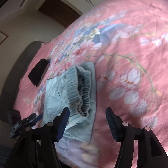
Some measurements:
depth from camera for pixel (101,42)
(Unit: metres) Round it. 0.23 m
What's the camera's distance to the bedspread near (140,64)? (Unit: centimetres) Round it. 11 cm
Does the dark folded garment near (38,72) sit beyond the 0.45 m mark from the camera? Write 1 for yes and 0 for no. 1
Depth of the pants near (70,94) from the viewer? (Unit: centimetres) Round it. 15 cm
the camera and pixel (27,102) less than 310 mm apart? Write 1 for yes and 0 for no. 0
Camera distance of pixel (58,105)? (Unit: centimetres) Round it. 22 cm
